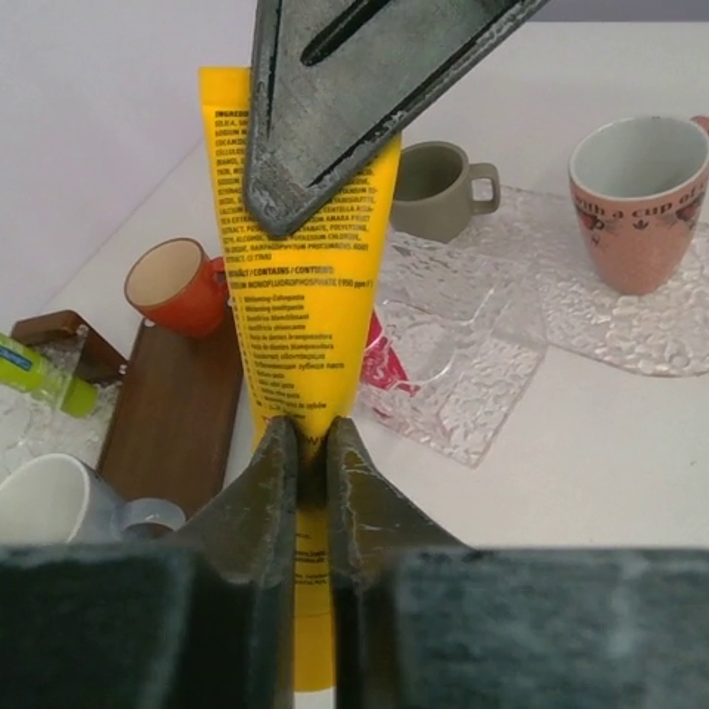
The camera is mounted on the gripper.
What is the maximum extent of the pinkish mug at (x=643, y=158)?
Approximately 10.0 centimetres
Which is further into the scene, the grey mug at (x=437, y=206) or the yellow toothpaste tube at (x=299, y=276)?
The grey mug
The pinkish mug at (x=643, y=158) and the orange cup at (x=173, y=284): which is further from the camera?
The orange cup
